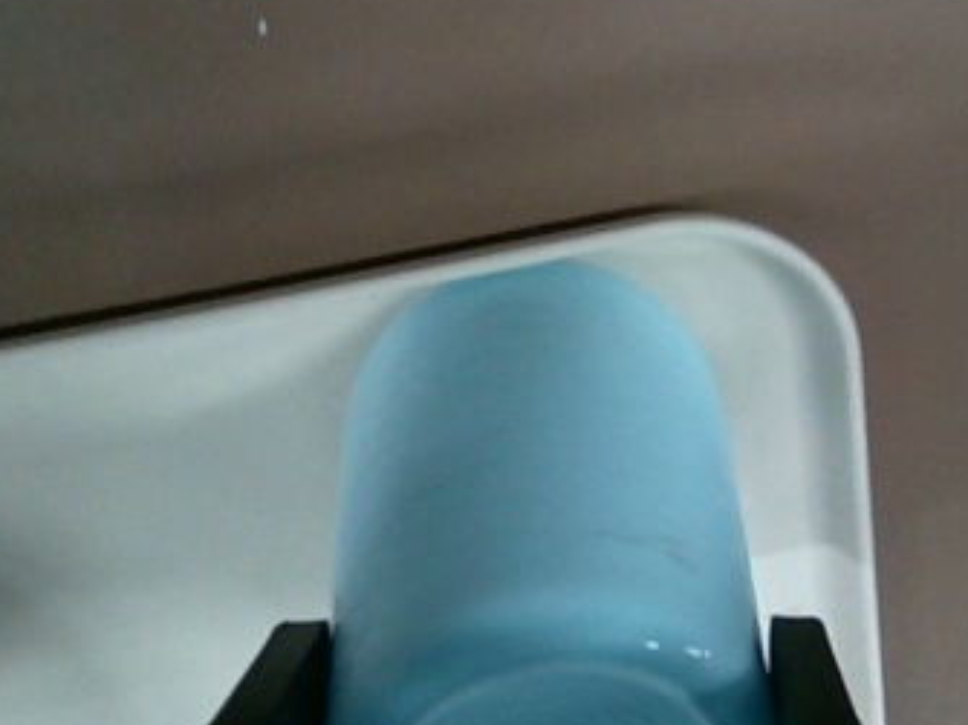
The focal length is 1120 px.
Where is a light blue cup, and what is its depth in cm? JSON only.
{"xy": [550, 717], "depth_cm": 12.8}
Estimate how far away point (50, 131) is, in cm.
18.5
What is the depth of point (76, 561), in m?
0.215
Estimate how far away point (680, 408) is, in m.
0.175
